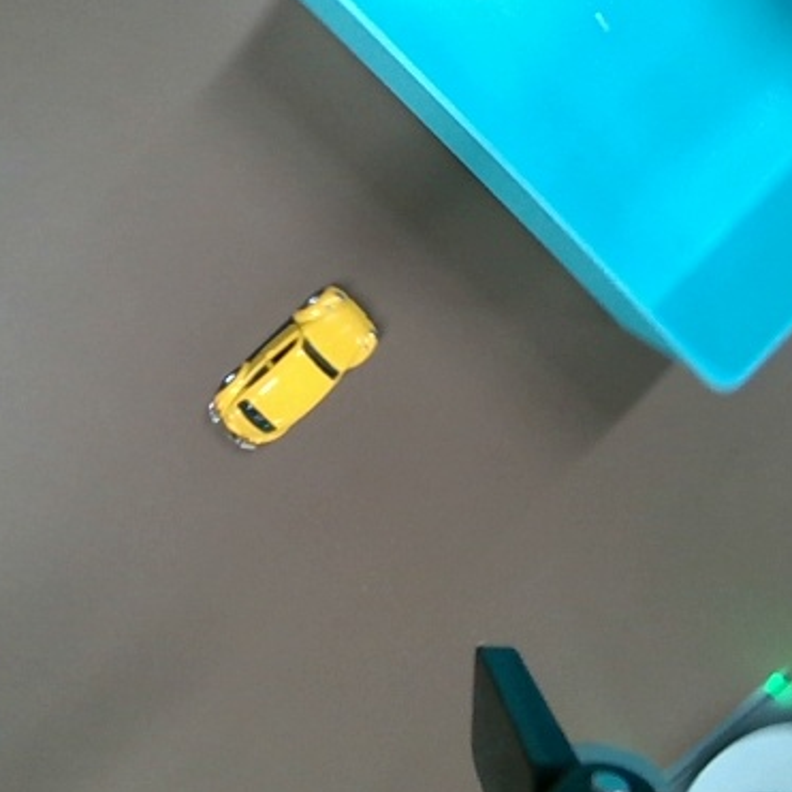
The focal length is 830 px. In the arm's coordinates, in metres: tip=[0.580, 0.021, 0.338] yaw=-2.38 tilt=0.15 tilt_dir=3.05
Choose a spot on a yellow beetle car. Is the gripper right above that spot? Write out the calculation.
Yellow beetle car: at (327, 338)
Going straight down, the gripper lands at: (213, 335)
Offset right in the picture ≈ 0.064 m
Offset up in the picture ≈ 0.002 m
Picture right, in the arm's axes = (cos(yaw), sin(yaw)) = (cos(-2.38), sin(-2.38)) = (-0.724, -0.690)
Picture up, in the arm's axes = (-sin(yaw), cos(yaw)) = (0.690, -0.724)
Move = offset right * picture right + offset up * picture up = 0.064 * (-0.724, -0.690) + 0.002 * (0.690, -0.724) = (-0.045, -0.046) m
Goal = tip + move = (0.580, 0.021) + (-0.045, -0.046) = (0.535, -0.025) m
Length of the move = sqrt((-0.045)^2 + (-0.046)^2) = 0.064 m
Lined up (within 0.02 m)? 0.064 >= 0.02, so no
